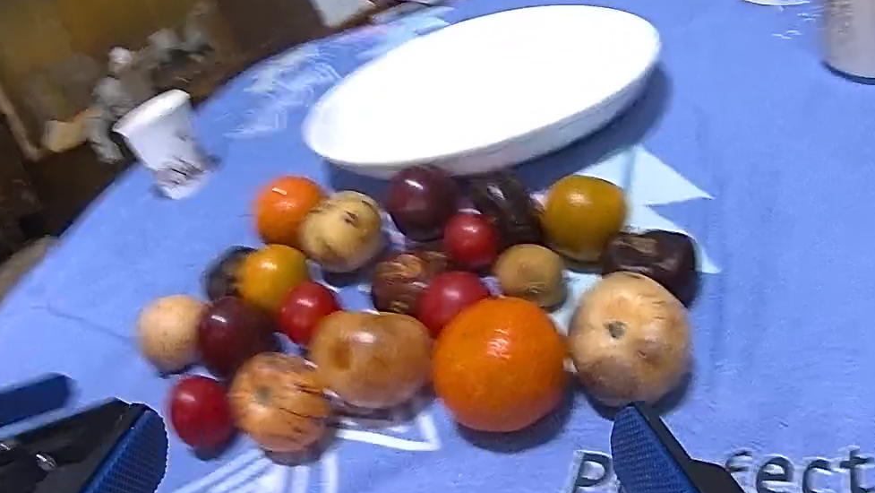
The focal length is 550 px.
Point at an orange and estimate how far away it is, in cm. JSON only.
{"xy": [499, 362], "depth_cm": 16.2}
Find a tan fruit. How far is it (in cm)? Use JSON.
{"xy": [628, 338], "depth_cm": 15.8}
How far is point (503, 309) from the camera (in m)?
0.174
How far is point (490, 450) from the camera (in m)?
0.177
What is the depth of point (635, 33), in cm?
34.1
